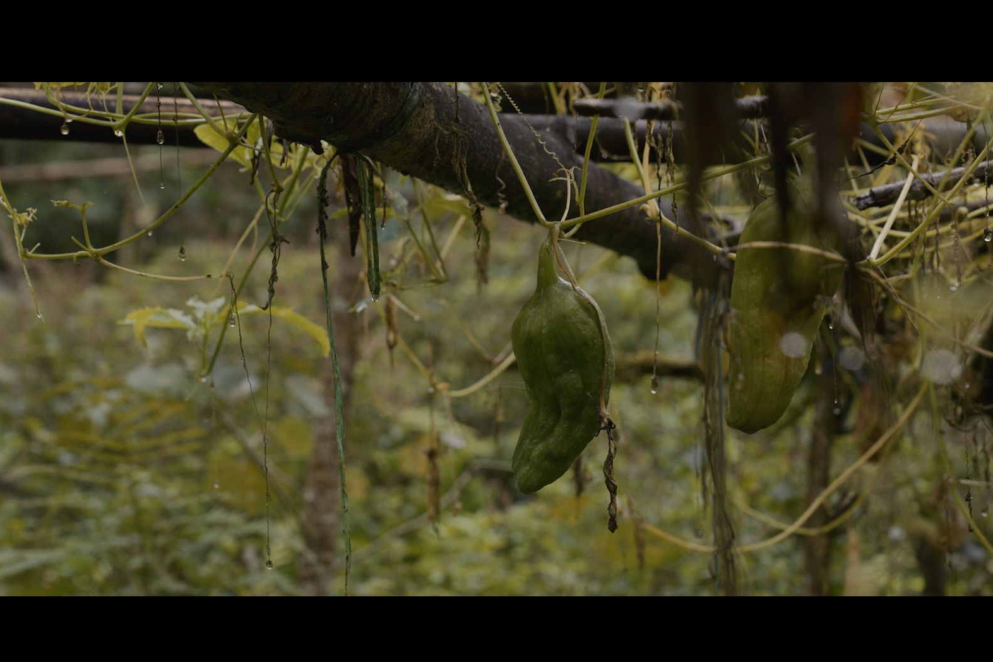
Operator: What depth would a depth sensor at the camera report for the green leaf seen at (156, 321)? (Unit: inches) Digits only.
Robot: 34.1
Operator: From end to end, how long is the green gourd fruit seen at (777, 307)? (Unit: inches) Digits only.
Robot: 5.4
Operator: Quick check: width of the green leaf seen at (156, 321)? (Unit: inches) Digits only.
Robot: 1.1
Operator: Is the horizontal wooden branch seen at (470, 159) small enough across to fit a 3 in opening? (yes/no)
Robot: yes
